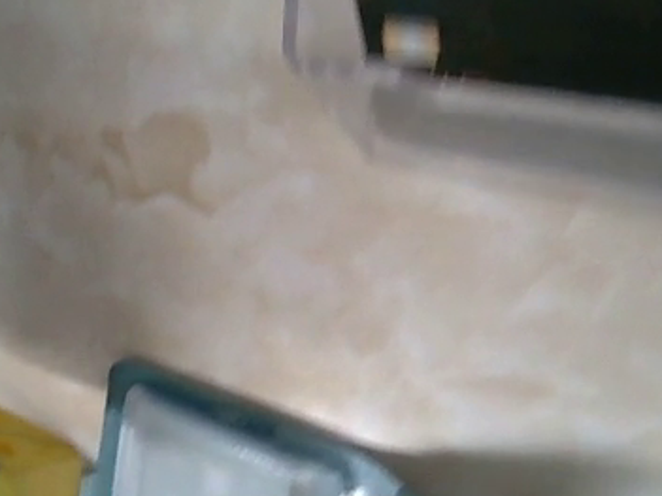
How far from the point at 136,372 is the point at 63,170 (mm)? Estimated: 67 mm.
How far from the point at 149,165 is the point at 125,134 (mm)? Estimated: 13 mm.
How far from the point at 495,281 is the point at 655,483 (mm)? Estimated: 55 mm.
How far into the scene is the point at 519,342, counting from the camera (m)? The point at 519,342 sits about 0.17 m away.
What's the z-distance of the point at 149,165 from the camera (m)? The camera is 0.21 m from the point at 149,165.
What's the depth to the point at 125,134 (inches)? It's 8 in away.
